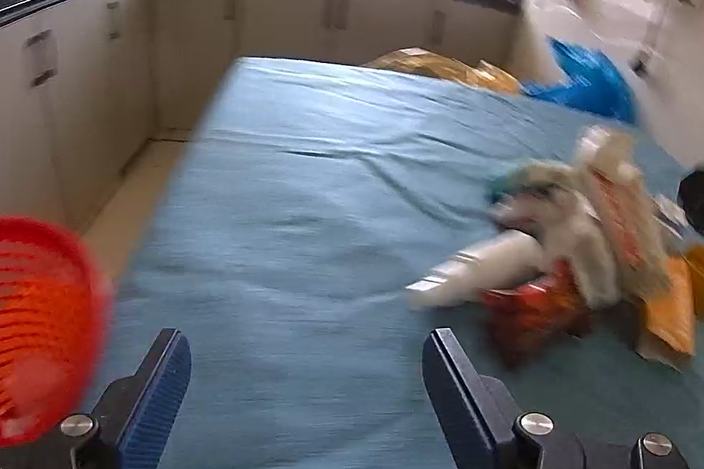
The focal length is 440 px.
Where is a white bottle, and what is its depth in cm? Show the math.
Pixel: (507, 260)
Edges: (465, 249), (481, 291)
Apparent size = √((481 − 465)² + (291 − 249)²) = 45 px
Physical size ≈ 2.6 cm
Depth = focal length × physical size ÷ apparent size = 440 × 2.6 ÷ 45 = 25.4 cm
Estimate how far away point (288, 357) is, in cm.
20.6
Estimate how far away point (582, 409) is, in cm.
18.8
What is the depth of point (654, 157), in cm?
52.2
